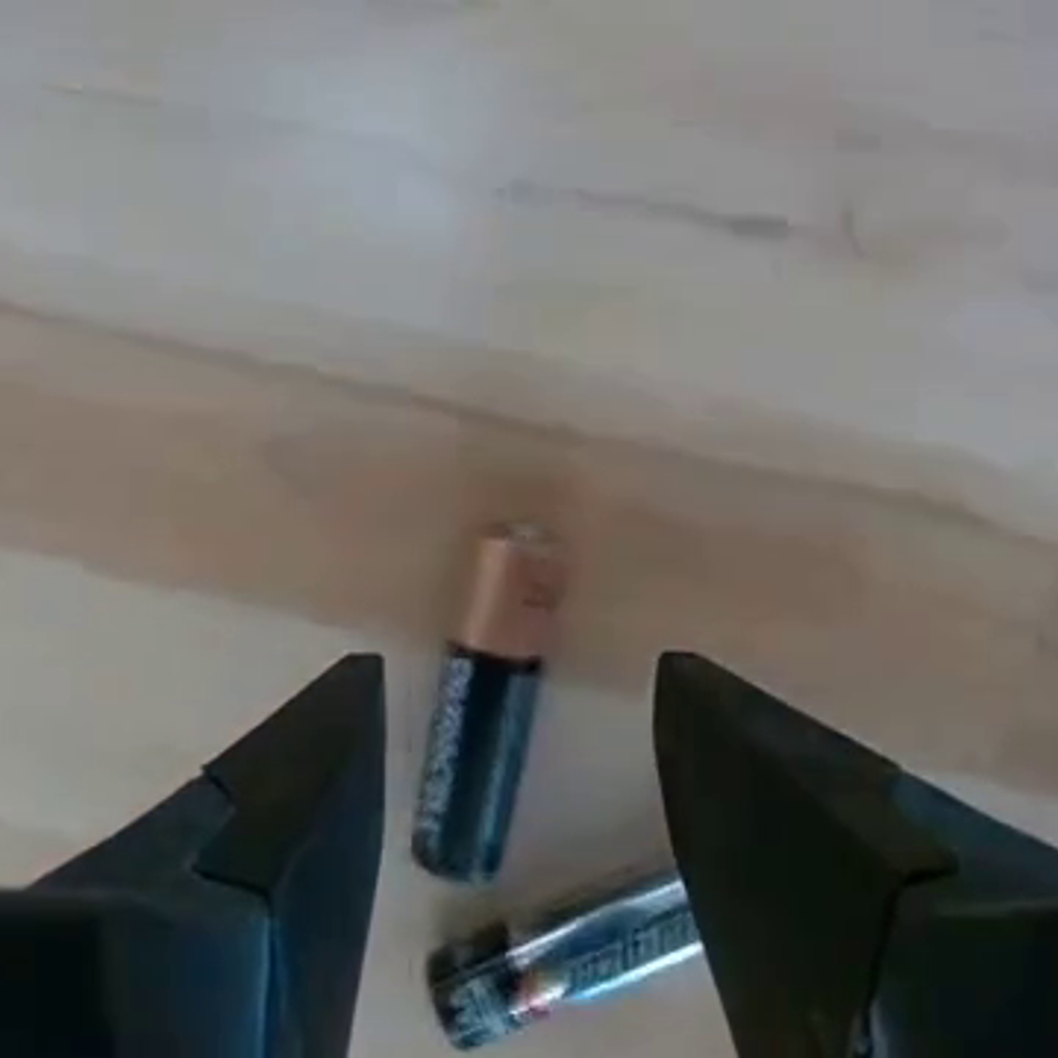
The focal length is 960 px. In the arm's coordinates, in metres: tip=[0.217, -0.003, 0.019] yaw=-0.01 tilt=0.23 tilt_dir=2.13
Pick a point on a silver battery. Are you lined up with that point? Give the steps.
Silver battery: at (562, 959)
Spot straight below the gripper: (520, 654)
Error right in the picture ≈ 0.006 m
Error up in the picture ≈ -0.045 m
Picture right, in the arm's axes = (cos(yaw), sin(yaw)) = (cos(-0.01), sin(-0.01)) = (1.000, -0.010)
Picture up, in the arm's axes = (-sin(yaw), cos(yaw)) = (0.010, 1.000)
Move = error right · picture right + error up · picture up = 0.006 · (1.000, -0.010) + (-0.045) · (0.010, 1.000) = (0.006, -0.045) m
New position = tip + move = (0.217, -0.003) + (0.006, -0.045) = (0.223, -0.048) m
Length of the move = √(0.006² + (-0.045)²) = 0.045 m
Lined up (within 0.02 m)? 0.045 ≥ 0.02, so no
